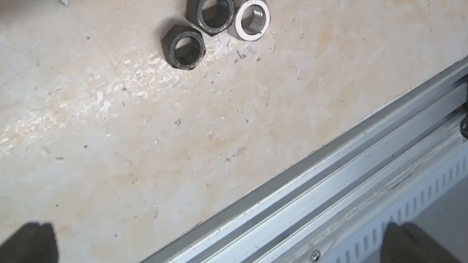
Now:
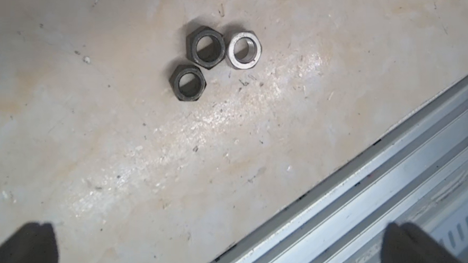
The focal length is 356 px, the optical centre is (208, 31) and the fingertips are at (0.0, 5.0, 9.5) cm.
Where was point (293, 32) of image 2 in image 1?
[300, 7]
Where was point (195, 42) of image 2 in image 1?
[202, 1]
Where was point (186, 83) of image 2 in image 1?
[181, 47]
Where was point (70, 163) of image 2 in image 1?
[26, 126]
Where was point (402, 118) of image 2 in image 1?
[376, 109]
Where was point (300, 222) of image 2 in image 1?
[269, 203]
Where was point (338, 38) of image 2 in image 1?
[339, 20]
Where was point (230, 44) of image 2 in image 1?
[239, 10]
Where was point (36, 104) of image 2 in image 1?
out of view
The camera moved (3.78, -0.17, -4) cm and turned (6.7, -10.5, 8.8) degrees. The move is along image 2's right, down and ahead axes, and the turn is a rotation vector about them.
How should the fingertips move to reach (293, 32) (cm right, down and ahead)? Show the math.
In image 1: (300, 7)
Lens distortion: small
Corrected for the turn = (300, 7) rotated by (-6.7, 10.5, -8.8) degrees = (371, 29)
Disparity in x = 371 - 293 = 78 px
Pixels from centre = 371 - 208 = 163 px
Depth = (focal length * move right - pixels from centre * move ahead) / disparity = (356 * 3.78 - 163 * (-4)) / 78 = (1345.68 - (-652)) / 78 = 1997.68 / 78 = 25.6 cm
Right of the camera = (x - centre x) * depth / focal length = (293 - 208) * 25.6 / 356 = 6.1 cm
Down from the camera = (y - centre y) * depth / focal length = (32 - 31) * 25.6 / 356 = 0.1 cm
From the fingertips = (right, down, depth) - fingertips = (6.1, 0.1, 25.6) - (0.0, 5.0, 9.5) = (6.1, -4.9, 16.1) cm
Between the fingers? no
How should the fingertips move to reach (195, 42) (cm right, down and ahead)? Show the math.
In image 1: (202, 1)
Lens distortion: small
Corrected for the turn = (202, 1) rotated by (-6.7, 10.5, -8.8) degrees = (266, 39)
Disparity in x = 266 - 195 = 71 px
Pixels from centre = 266 - 208 = 58 px
Depth = (focal length * move right - pixels from centre * move ahead) / disparity = (356 * 3.78 - 58 * (-4)) / 71 = (1345.68 - (-232)) / 71 = 1577.68 / 71 = 22.2 cm
Right of the camera = (x - centre x) * depth / focal length = (195 - 208) * 22.2 / 356 = -0.8 cm
Down from the camera = (y - centre y) * depth / focal length = (42 - 31) * 22.2 / 356 = 0.7 cm
From the fingertips = (right, down, depth) - fingertips = (-0.8, 0.7, 22.2) - (0.0, 5.0, 9.5) = (-0.8, -4.3, 12.7) cm
Between the fingers? no
